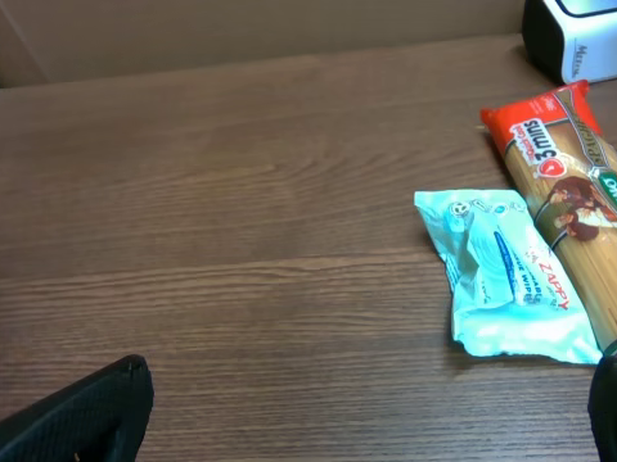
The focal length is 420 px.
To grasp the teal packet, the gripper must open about sixty-five millimetres.
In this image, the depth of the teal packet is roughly two hundred thirty-five millimetres.
